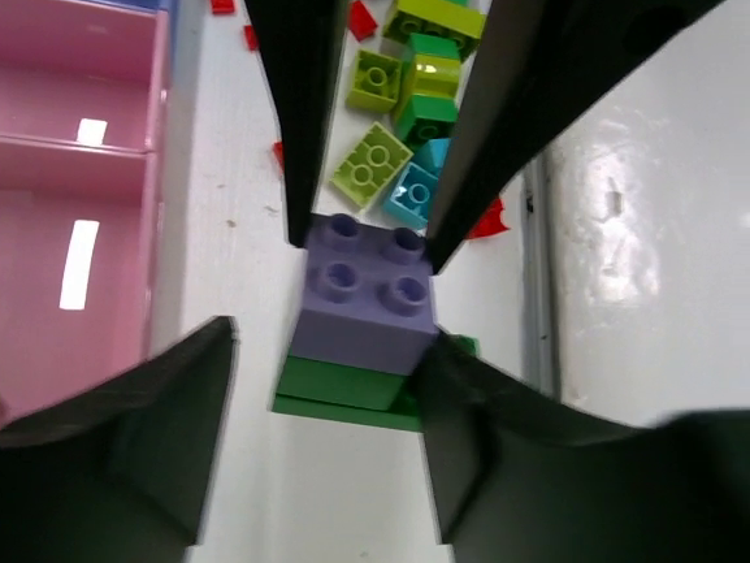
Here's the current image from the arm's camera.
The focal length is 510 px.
Question: Give an estimate of the overall length of the lime brick at [378, 156]. I need it in mm. No need to be exact. Digits only.
Answer: 48

Question: The lime brick at [378, 156]: how wide? I need it in mm. No need to be exact. Digits only.
Answer: 32

Question: What's the grasp width for the purple brick at [367, 316]? I need it in mm. No need to be exact. Digits only.
Answer: 29

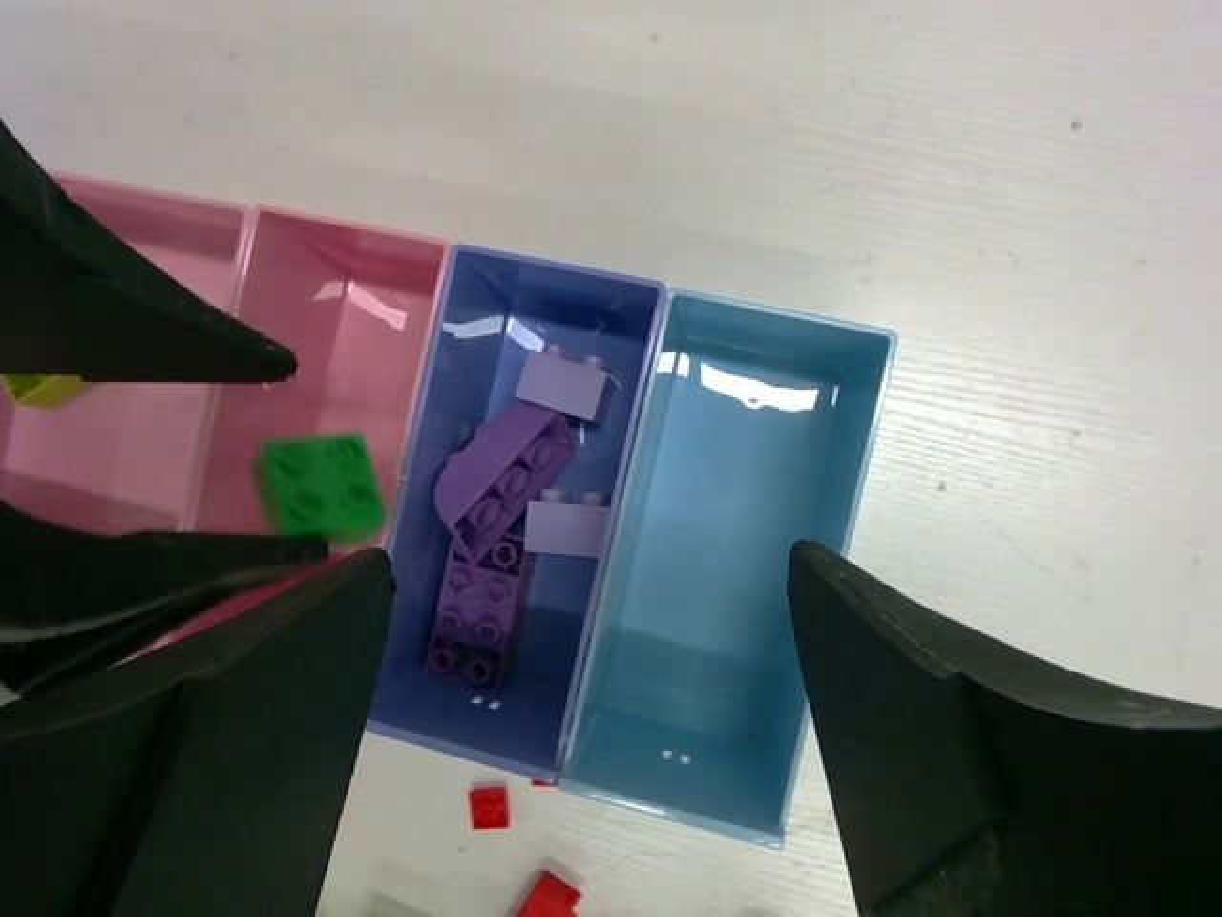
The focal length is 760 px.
Question: The green brick at [316, 482]: how wide? I need it in mm. No need to be exact. Digits only.
Answer: 33

